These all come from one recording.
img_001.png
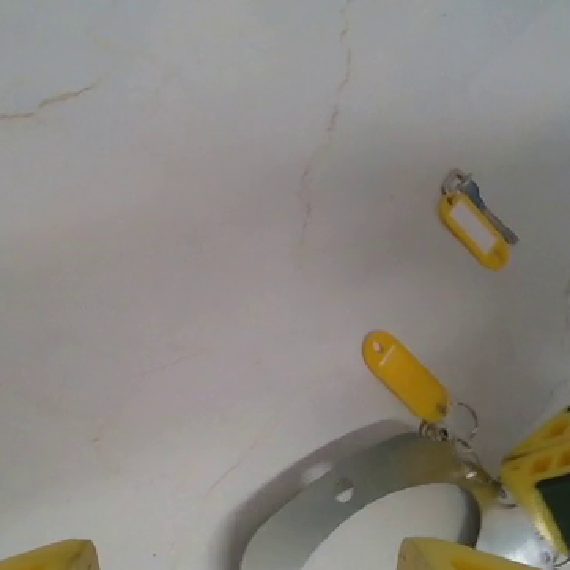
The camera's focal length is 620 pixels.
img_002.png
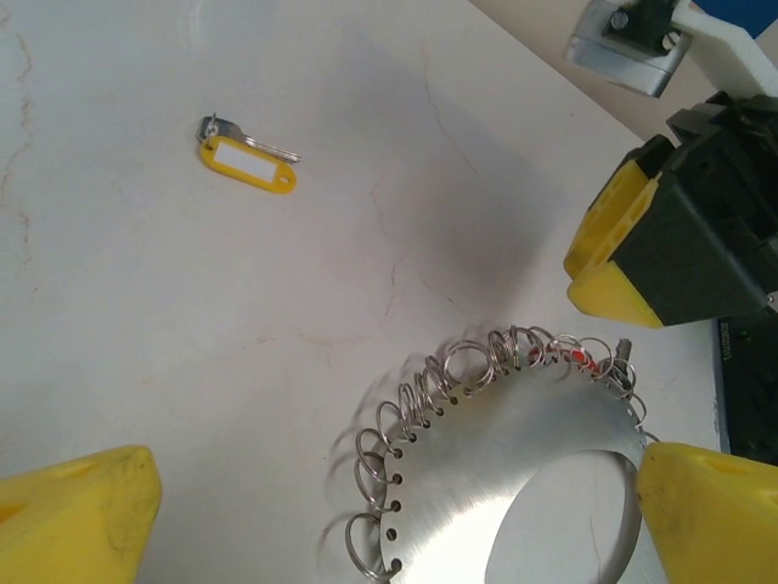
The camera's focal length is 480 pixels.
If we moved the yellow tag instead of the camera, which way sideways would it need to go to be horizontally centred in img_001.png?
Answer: Left
